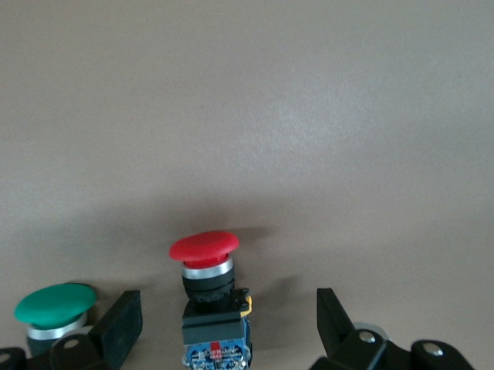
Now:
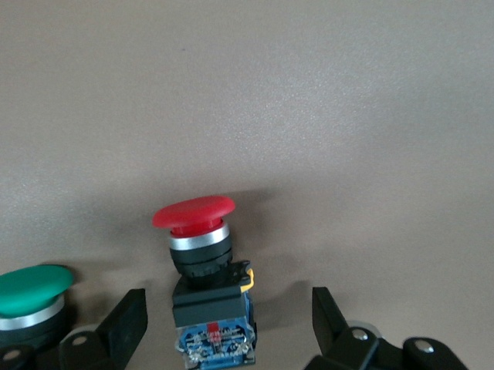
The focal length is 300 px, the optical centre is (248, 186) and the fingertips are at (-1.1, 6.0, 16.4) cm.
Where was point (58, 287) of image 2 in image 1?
[83, 304]
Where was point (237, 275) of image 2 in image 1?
[238, 302]
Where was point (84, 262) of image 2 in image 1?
[106, 282]
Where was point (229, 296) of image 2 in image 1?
[231, 320]
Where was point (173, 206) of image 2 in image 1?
[186, 240]
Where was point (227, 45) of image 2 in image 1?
[237, 105]
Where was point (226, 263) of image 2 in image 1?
[229, 291]
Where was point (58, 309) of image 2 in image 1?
[82, 323]
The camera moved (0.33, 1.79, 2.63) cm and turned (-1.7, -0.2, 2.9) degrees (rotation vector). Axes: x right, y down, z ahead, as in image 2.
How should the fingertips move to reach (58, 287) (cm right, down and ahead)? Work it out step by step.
Same point in image 1: (83, 304)
Lens distortion: small
Corrected for the turn = (83, 304) rotated by (1.7, 0.2, -2.9) degrees = (92, 302)
Shift in x = 92 - 58 = 34 px
Pixels from centre = 92 - 248 = -156 px
Depth = (focal length * move right - pixels from centre * move ahead) / shift = (300 * 0.33 - (-156) * 2.63) / 34 = (99 - (-410.28)) / 34 = 509.28 / 34 = 15.0 cm
Right of the camera: about -9.7 cm
Down from the camera: about 5.1 cm
From the fingertips = (right, down, depth) - fingertips = (-9.7, 5.1, 15.0) - (-1.1, 6.0, 16.4) = (-8.6, -0.9, -1.4) cm
Between the fingers? no
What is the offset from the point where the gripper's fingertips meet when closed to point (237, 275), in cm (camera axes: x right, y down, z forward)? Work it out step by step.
Same point in image 1: (238, 302)
Lens distortion: small, but there's too little parallax to triangulate reliably
Depth by eye: about 14.9 cm
Right of the camera = (x - centre x) * depth / focal length = (237 - 248) * 14.9 / 300 = -0.5 cm
Down from the camera = (y - centre y) * depth / focal length = (275 - 186) * 14.9 / 300 = 4.4 cm
From the fingertips = (right, down, depth) - fingertips = (-0.5, 4.4, 14.9) - (-1.1, 6.0, 16.4) = (0.6, -1.6, -1.5) cm
Between the fingers? maybe
